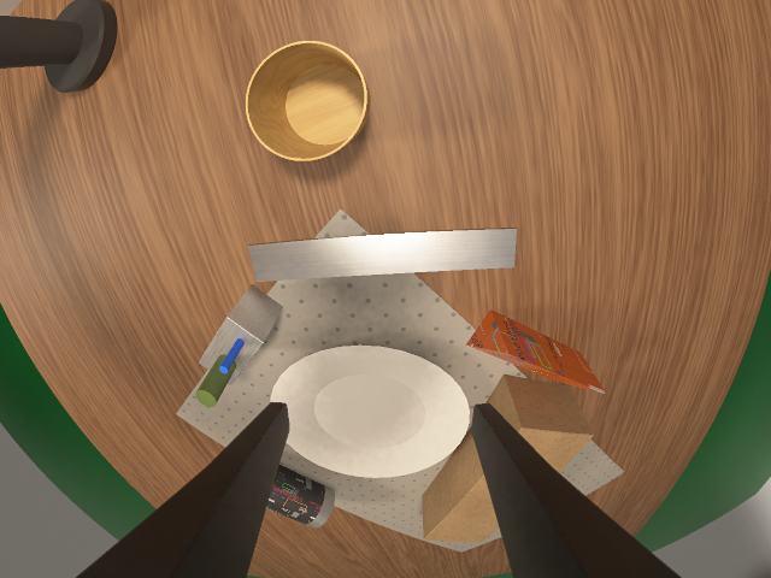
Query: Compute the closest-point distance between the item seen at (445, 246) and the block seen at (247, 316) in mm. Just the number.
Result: 6
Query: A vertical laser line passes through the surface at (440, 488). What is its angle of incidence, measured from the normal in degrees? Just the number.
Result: 90
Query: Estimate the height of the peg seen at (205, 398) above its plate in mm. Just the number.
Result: 42
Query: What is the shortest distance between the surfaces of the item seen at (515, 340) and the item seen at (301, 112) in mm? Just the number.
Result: 171
